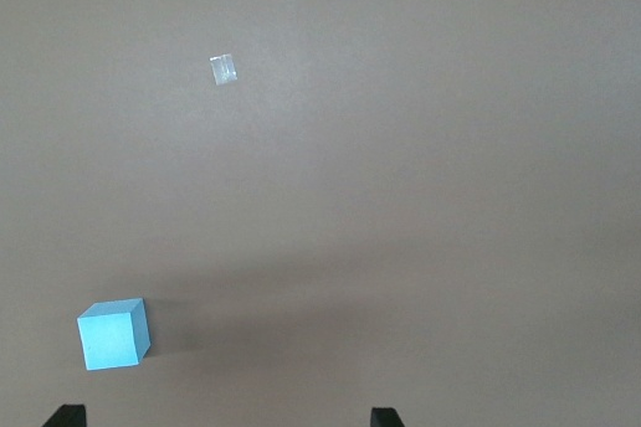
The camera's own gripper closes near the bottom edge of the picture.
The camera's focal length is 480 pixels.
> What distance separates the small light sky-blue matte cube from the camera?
roughly 20.8 inches
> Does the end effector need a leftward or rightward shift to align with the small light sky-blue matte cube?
left
